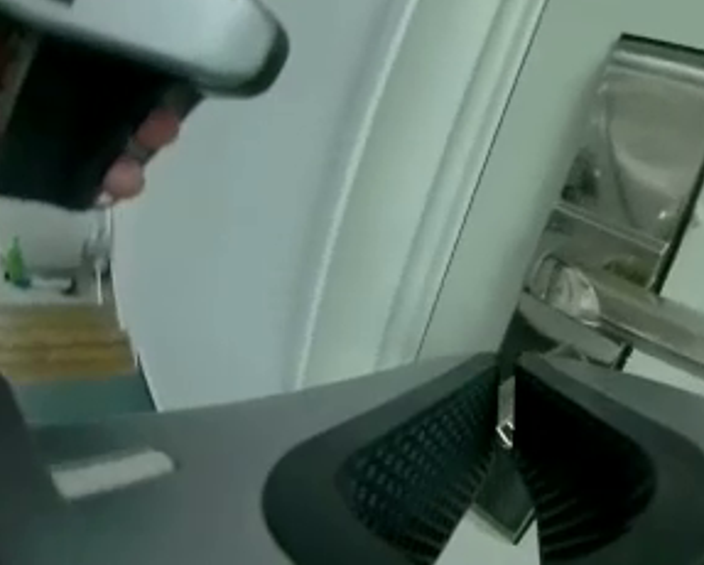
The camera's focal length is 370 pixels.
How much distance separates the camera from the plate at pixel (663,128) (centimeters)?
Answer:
About 11.4 cm.
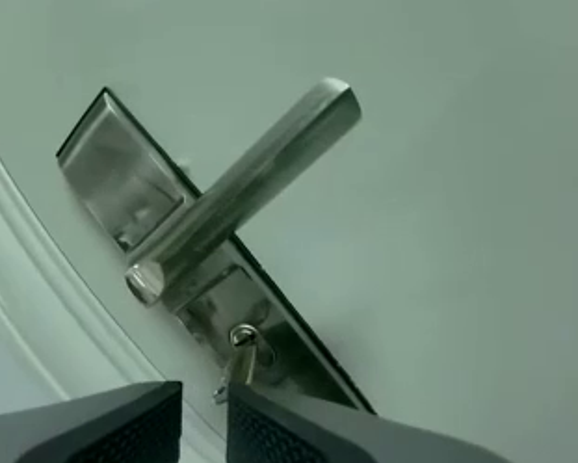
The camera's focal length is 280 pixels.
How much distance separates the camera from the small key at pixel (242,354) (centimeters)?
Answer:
About 17.2 cm.
